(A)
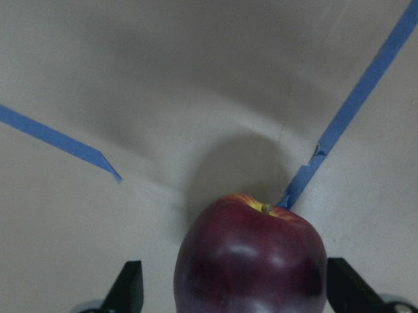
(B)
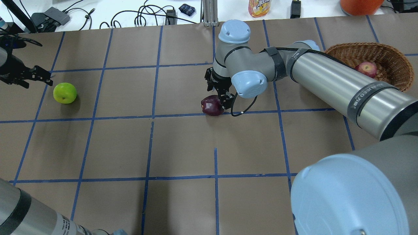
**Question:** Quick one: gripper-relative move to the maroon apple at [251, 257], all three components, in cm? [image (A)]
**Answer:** 0.7 to the right, then 1.4 up, then 2.1 back

